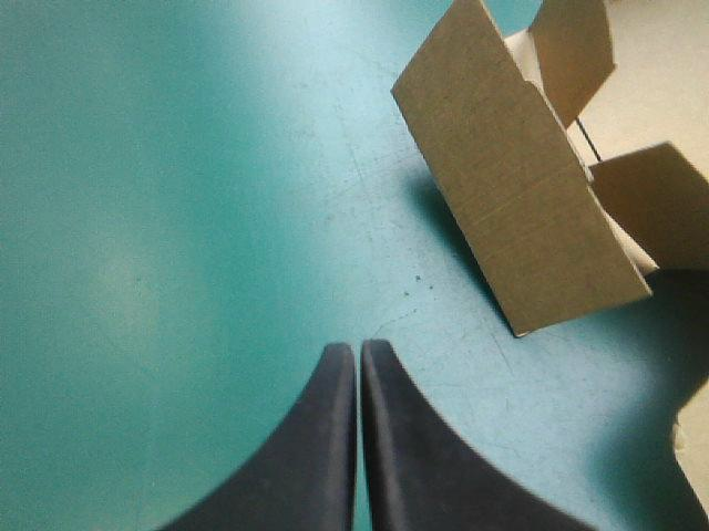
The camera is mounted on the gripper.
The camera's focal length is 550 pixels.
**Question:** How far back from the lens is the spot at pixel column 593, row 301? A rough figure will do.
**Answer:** roughly 28 cm

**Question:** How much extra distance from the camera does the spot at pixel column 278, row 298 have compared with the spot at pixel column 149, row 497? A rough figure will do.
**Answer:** roughly 6 cm

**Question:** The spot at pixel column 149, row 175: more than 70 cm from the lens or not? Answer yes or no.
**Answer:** no

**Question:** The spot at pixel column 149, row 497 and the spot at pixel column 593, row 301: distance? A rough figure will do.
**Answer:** roughly 27 cm

